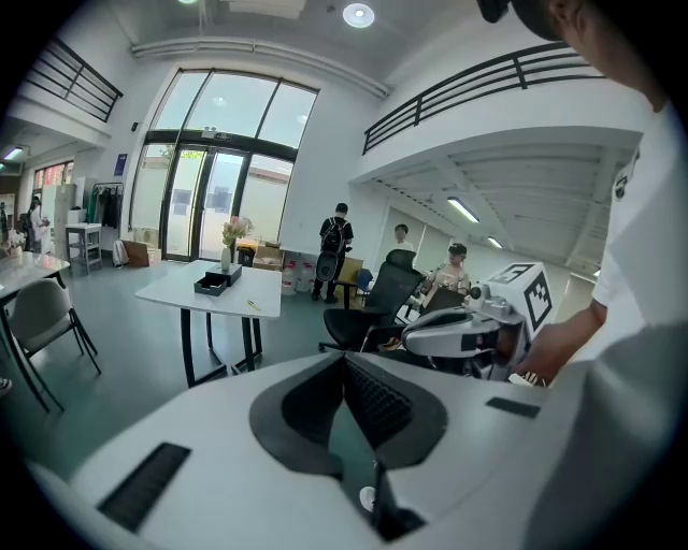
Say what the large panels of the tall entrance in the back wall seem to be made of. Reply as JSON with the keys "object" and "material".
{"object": "entrance panels", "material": "glass"}
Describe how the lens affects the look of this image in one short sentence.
The wide fisheye lens bends straight lines and leaves dark, rounded corners.
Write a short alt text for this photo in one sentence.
A fisheye view from a gripper shows a bright, high-ceilinged room with tables, chairs and several people.
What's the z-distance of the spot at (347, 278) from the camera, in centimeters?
Maybe 374 centimeters.
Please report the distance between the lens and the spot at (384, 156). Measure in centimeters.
220 centimeters from the camera.
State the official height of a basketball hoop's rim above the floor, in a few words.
10 feet (about 3.05 metres)
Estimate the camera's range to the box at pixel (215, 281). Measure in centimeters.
About 75 centimeters.
